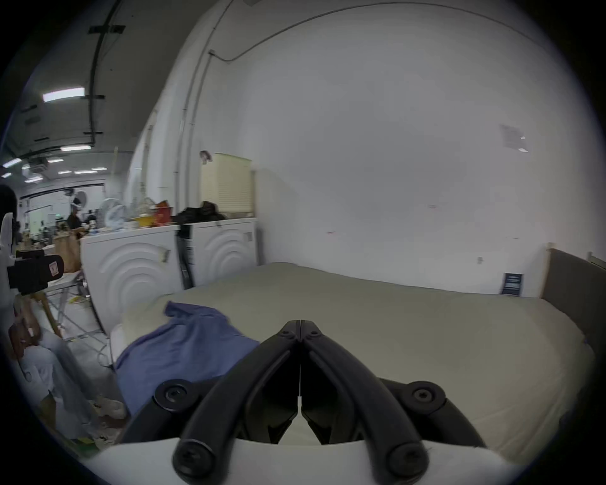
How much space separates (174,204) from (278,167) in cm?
115.0

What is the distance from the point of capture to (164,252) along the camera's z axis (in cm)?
78.6

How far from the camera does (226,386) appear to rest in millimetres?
46

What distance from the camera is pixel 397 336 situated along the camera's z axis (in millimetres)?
486

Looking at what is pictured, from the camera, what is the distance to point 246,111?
1.449 metres

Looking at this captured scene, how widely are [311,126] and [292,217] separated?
0.708m

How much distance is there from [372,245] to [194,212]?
1.164m

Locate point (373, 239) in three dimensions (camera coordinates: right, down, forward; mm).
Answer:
(435, -20, 1052)

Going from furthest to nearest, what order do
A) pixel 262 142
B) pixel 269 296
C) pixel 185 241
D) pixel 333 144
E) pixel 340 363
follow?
1. pixel 262 142
2. pixel 333 144
3. pixel 185 241
4. pixel 269 296
5. pixel 340 363

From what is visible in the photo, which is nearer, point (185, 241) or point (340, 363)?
point (340, 363)

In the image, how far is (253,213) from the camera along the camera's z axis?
5.055 ft

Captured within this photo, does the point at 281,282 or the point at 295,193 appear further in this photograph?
the point at 295,193

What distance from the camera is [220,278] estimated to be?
3.675ft

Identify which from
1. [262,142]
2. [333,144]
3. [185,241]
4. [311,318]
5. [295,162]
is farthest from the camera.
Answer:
[262,142]

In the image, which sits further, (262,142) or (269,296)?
(262,142)

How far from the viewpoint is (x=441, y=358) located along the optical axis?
1.111 feet

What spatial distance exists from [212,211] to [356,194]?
945 mm

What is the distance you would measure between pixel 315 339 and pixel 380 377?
1.368 ft

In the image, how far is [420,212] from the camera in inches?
34.70

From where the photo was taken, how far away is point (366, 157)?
1.000 metres

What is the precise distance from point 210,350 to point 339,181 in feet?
3.681

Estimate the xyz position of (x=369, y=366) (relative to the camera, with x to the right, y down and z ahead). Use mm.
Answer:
(172, 321, 376)

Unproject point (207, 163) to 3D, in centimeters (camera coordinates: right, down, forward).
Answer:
(-72.4, -60.0, 114.4)
